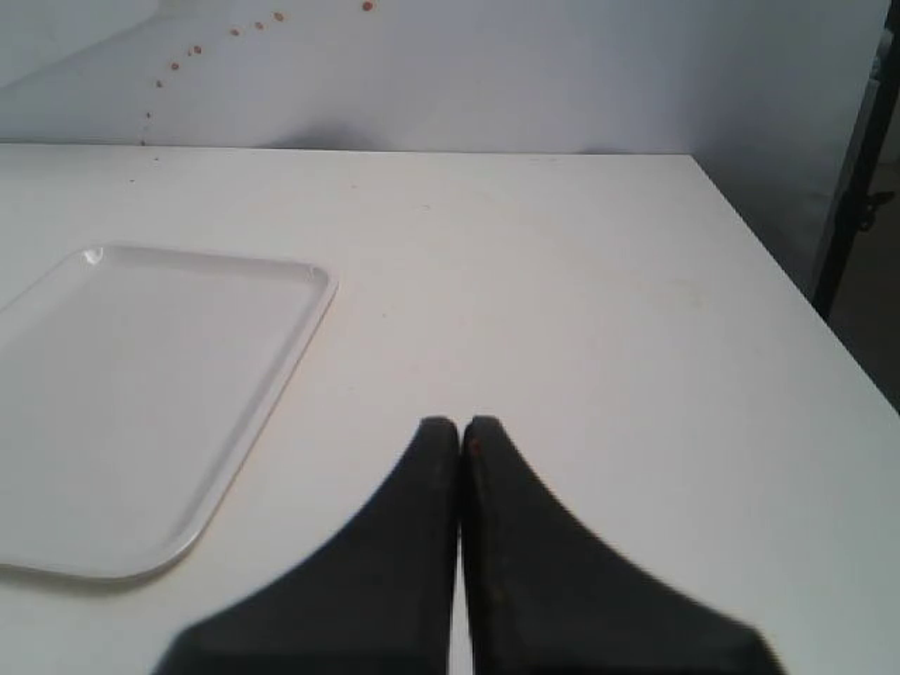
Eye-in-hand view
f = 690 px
Q: Need the left-right offset of the tray at pixel (141, 387) wrt the fingertips. Reply in plain English.
A: Relative to the jaws, the side-to-side position of the tray at pixel (141, 387) is 7.0 inches to the left.
Q: How far is it, along the gripper's heading, from the fingertips to the tray at pixel (141, 387)? Reply in plain English.
A: To be level with the tray at pixel (141, 387), the gripper must still advance 10.5 inches.
